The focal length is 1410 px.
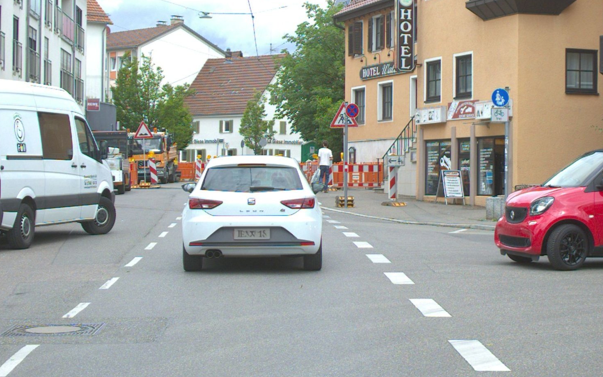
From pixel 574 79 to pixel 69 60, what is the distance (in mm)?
34117

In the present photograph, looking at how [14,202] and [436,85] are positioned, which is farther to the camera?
[436,85]

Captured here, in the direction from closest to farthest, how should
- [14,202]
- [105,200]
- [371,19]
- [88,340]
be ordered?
[88,340] < [14,202] < [105,200] < [371,19]

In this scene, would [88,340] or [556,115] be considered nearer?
[88,340]

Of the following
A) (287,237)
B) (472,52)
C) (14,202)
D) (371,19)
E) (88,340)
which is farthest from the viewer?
(371,19)

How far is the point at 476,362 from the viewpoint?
1012 cm

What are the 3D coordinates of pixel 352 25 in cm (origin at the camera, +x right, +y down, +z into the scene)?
(253, -803, 6981)

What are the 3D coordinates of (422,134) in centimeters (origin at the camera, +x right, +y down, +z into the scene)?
(456, -202, 5295)

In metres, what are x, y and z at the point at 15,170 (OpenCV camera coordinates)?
(-4.27, -0.27, 20.98)

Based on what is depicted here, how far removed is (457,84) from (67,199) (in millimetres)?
22563

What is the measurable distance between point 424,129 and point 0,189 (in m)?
33.5

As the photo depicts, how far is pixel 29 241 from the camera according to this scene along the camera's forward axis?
2150cm

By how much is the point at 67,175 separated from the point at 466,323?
11859 millimetres

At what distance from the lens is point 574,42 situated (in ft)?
130

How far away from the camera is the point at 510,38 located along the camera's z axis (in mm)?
40408

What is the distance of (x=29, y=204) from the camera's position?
2143 centimetres

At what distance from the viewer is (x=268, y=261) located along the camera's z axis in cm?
1667

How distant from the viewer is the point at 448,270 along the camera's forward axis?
17.7 m

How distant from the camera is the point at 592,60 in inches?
1586

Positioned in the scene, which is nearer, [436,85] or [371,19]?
[436,85]

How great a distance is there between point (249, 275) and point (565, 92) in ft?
79.7

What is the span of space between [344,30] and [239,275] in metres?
52.6

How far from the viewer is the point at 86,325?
12270 millimetres
